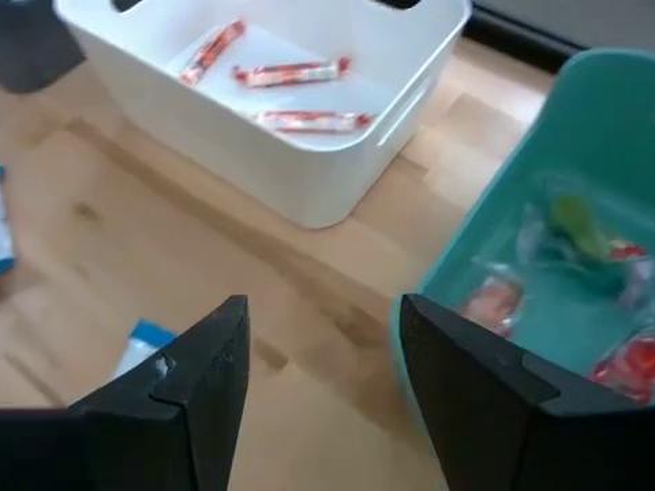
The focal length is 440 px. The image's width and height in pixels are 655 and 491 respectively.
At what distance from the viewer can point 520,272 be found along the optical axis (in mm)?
243

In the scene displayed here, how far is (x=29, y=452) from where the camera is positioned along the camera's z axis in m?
0.033

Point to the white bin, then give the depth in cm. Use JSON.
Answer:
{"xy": [269, 150], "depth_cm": 20.1}

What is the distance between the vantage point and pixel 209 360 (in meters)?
0.068

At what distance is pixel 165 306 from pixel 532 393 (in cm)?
20.5

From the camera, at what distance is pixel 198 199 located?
26.6 centimetres

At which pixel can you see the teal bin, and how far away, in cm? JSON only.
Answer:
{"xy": [571, 162], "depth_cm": 26.5}

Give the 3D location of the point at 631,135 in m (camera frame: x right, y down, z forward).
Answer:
(0.159, -0.058, 0.243)

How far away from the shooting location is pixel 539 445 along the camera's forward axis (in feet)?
0.200

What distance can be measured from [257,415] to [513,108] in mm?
257

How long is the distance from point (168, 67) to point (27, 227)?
14.5 cm

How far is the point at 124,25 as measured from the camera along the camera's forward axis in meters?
0.268

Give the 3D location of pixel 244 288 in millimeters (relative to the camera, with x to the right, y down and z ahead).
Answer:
(-45, 23, 240)

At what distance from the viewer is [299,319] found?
0.765 ft

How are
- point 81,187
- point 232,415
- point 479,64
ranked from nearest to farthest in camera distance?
1. point 232,415
2. point 81,187
3. point 479,64

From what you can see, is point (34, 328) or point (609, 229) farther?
point (609, 229)

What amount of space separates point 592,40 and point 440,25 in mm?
162

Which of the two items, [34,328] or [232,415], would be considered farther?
[34,328]

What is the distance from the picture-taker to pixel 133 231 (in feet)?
0.832
